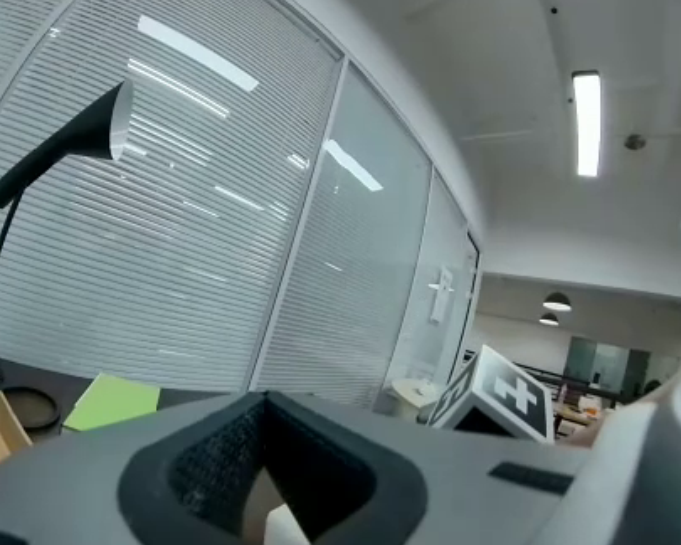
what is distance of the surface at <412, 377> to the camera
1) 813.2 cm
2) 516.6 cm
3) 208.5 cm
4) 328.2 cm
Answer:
3
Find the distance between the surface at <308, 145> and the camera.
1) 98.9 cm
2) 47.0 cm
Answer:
1
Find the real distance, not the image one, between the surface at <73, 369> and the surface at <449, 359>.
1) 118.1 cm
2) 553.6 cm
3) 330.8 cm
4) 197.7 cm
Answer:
3
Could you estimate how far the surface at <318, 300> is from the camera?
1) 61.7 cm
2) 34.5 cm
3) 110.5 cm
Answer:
3
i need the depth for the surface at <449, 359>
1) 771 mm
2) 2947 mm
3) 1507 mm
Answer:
2
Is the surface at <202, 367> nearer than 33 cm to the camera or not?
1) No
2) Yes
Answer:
1
